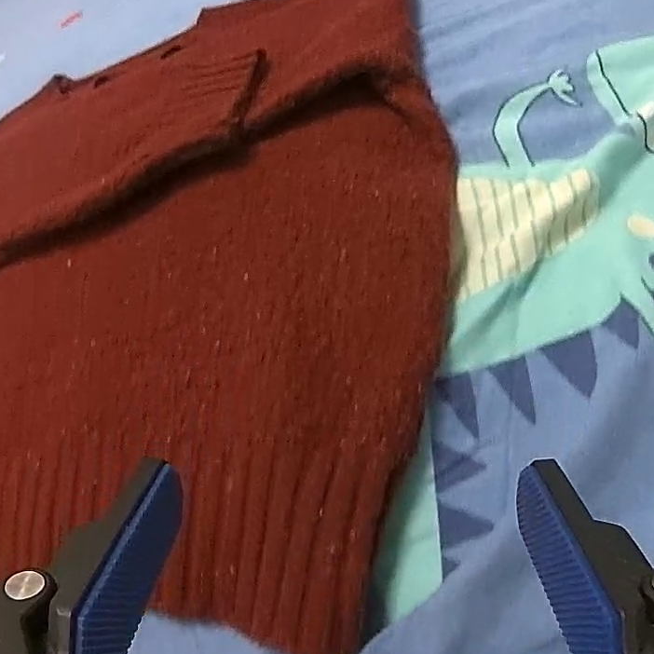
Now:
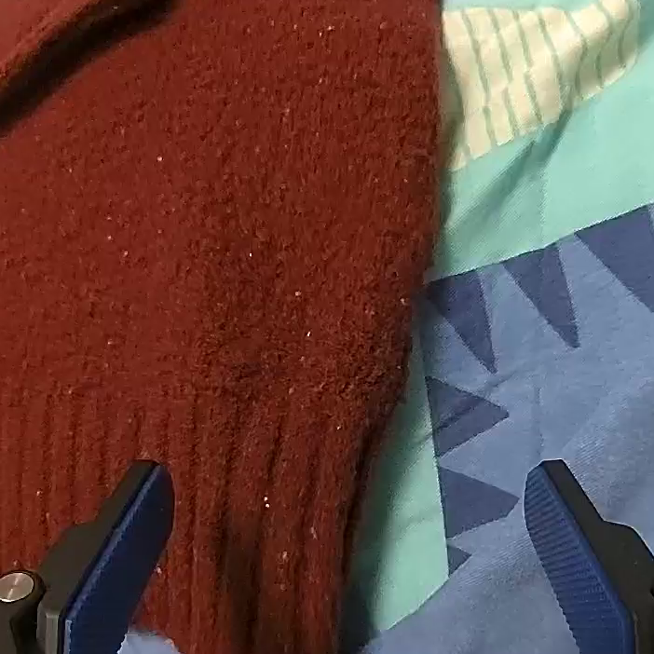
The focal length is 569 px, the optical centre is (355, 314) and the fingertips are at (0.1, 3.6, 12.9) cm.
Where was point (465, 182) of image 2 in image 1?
[465, 311]
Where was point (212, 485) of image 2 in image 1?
[282, 504]
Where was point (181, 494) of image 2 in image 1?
[255, 509]
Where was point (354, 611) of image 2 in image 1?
[375, 601]
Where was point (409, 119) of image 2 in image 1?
[429, 266]
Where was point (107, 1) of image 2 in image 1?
[202, 143]
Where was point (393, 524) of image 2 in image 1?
[405, 538]
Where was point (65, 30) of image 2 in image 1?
[165, 160]
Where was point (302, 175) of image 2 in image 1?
[353, 300]
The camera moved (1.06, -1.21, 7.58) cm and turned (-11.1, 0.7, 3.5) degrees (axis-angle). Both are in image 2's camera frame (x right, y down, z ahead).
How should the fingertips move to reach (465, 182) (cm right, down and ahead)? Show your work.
Same point in image 1: (465, 311)
Lens distortion: too large to triangulate
Estimated depth ≈ 15.8 cm
Right of the camera ≈ 3.2 cm
Down from the camera ≈ -3.8 cm
From the fingertips = (right, down, depth) − fingertips = (3.2, -3.8, 15.8) − (0.1, 3.6, 12.9) = (3.1, -7.4, 2.9) cm
Between the fingers? no
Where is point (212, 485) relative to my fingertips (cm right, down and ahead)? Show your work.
Same point in image 1: (282, 504)
Lens distortion: small
Corrected for the turn = (282, 504) rotated by (11.1, -0.7, -3.5) degrees = (286, 392)
Disparity in y = 392 − 485 = -93 px
Pixels from centre = 392 − 314 = 78 px
Depth = (focal length × move down − pixels from centre × move ahead) / disparity = (569 × (-1.21) − 78 × 7.58) / (-93) = (-688.49 − 591.24) / (-93) = -1279.73 / (-93) = 13.8 cm
Right of the camera ≈ -3.6 cm
Down from the camera ≈ 4.4 cm
From the fingertips = (right, down, depth) − fingertips = (-3.6, 4.4, 13.8) − (0.1, 3.6, 12.9) = (-3.7, 0.8, 0.9) cm
Between the fingers? maybe
